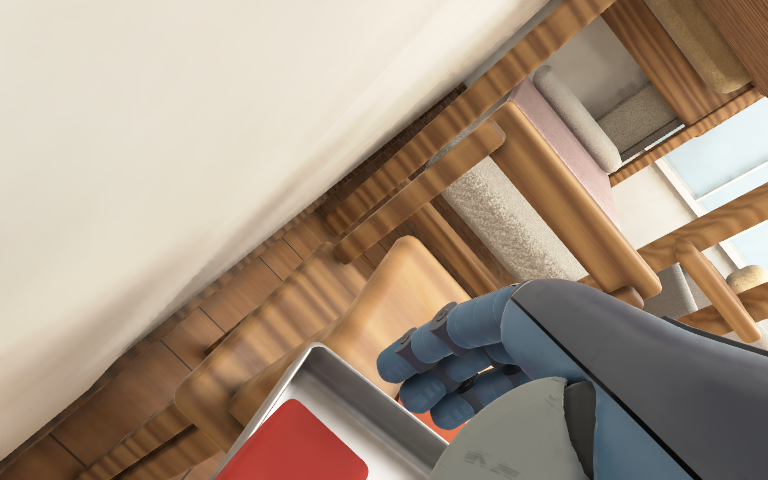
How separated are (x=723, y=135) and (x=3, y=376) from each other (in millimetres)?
4046

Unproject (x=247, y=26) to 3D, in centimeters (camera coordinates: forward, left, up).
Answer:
(13.2, 4.0, 6.2)

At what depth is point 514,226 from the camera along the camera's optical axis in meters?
1.481

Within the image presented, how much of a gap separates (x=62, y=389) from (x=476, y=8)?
0.692 meters

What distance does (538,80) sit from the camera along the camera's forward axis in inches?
109.89

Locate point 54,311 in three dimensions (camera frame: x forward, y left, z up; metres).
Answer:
(0.227, 0.165, -0.036)

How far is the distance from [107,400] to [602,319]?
1026mm

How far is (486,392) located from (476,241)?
2314mm

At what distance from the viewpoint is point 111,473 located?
696 millimetres

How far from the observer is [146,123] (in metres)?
0.135

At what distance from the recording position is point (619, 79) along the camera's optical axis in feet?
10.764

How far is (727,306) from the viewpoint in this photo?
1.240m

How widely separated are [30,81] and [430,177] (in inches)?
23.97

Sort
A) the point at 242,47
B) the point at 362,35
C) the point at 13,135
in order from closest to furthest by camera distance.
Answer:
the point at 13,135 → the point at 242,47 → the point at 362,35

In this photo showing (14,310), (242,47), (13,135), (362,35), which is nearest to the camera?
(13,135)

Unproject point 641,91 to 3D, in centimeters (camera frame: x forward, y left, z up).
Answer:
(308.1, -175.3, 101.1)

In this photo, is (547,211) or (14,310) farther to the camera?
(547,211)

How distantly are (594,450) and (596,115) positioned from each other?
3.848 meters

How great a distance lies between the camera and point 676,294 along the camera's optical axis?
9.603 ft

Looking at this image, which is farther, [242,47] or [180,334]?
[180,334]

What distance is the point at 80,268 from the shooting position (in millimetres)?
201

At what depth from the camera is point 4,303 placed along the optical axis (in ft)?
0.552
